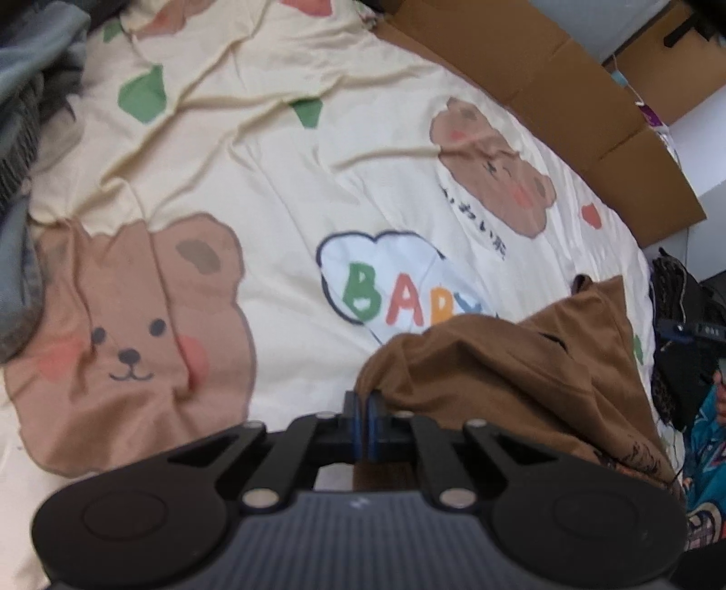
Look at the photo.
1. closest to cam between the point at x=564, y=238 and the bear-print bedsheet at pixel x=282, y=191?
bear-print bedsheet at pixel x=282, y=191
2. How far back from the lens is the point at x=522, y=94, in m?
0.486
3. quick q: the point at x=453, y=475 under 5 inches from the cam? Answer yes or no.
Yes.
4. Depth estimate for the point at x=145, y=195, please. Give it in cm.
18.6
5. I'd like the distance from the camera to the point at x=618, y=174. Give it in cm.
48.5
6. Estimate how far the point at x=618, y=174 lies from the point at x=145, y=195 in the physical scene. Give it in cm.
76.5
